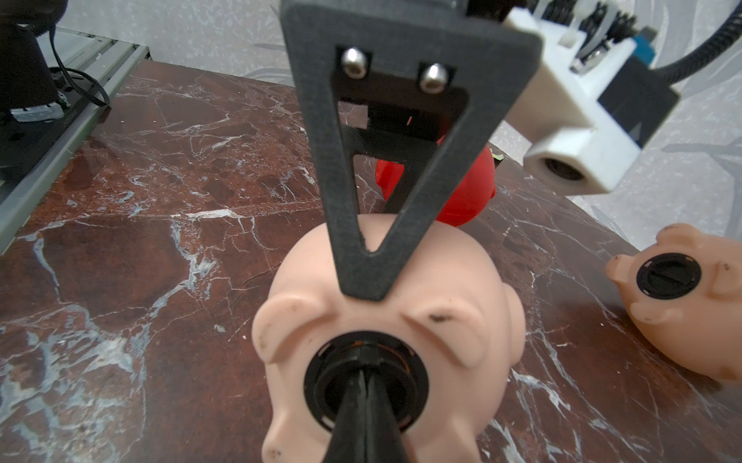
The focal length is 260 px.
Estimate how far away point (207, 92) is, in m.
0.408
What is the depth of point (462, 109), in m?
0.069
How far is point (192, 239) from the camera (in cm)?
20.3
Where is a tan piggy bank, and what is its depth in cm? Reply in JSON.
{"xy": [449, 309], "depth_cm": 7.5}
